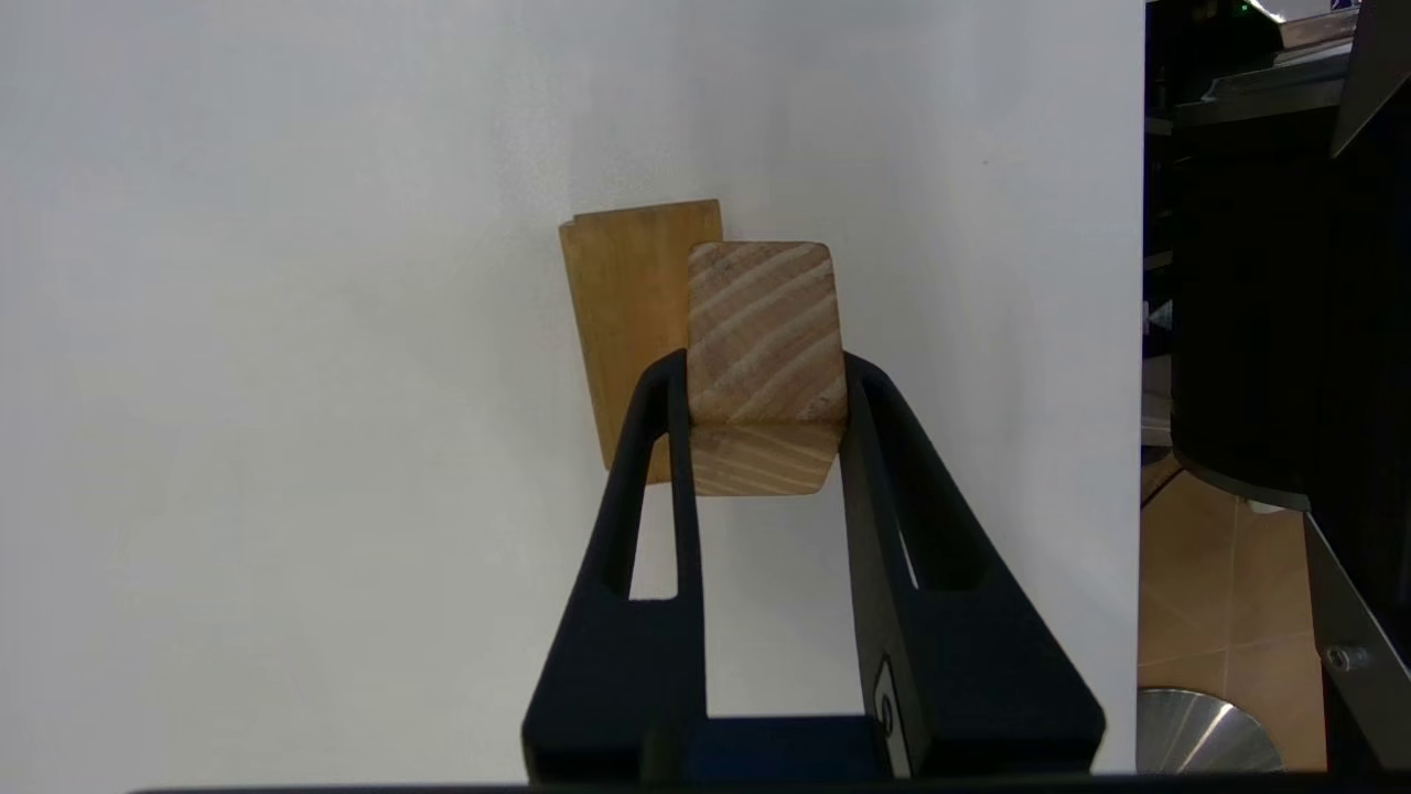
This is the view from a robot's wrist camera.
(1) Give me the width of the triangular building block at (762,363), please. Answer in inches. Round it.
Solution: I'd say 1 inch.
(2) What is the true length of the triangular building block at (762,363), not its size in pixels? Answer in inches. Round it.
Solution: That's around 2 inches.
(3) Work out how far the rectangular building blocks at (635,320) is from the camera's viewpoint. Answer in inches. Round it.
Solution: Somewhere near 6 inches.
